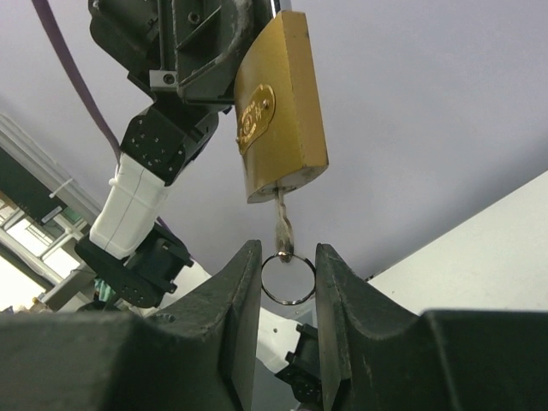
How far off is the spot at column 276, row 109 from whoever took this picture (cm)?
12.4
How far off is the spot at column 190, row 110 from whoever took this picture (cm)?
32.0
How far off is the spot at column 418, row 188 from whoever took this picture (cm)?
73.5
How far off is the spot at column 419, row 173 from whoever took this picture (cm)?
72.2
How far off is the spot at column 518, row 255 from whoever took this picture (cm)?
56.6
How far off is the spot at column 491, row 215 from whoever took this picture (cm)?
67.3
